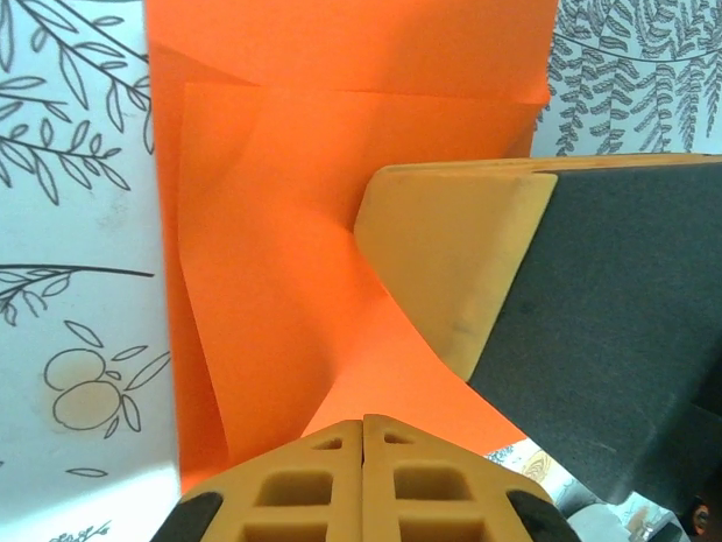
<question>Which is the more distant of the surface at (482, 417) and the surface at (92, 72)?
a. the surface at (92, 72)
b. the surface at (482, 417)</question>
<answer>b. the surface at (482, 417)</answer>
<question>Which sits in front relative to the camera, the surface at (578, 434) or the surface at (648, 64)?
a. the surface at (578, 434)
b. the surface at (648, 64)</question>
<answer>a. the surface at (578, 434)</answer>
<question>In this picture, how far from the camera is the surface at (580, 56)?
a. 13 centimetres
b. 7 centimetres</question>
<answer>a. 13 centimetres</answer>
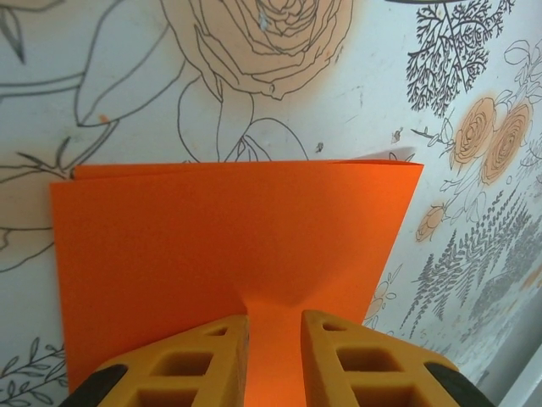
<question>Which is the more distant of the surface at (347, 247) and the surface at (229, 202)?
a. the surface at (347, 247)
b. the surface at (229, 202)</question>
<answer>a. the surface at (347, 247)</answer>
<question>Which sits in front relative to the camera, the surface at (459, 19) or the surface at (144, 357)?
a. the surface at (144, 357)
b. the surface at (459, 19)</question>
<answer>a. the surface at (144, 357)</answer>
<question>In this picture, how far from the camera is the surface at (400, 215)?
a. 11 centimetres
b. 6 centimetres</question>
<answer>a. 11 centimetres</answer>
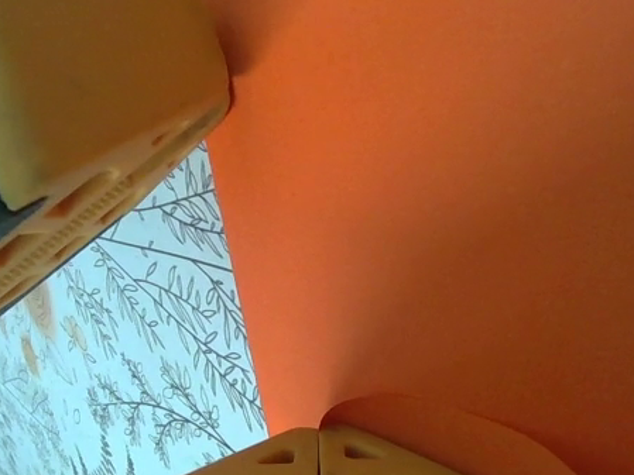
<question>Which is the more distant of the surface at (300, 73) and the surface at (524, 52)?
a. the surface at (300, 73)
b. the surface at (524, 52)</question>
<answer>a. the surface at (300, 73)</answer>
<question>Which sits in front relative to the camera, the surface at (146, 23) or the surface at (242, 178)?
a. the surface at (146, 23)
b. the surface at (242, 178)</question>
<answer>a. the surface at (146, 23)</answer>
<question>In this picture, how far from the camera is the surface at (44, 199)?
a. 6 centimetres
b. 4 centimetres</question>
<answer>a. 6 centimetres</answer>
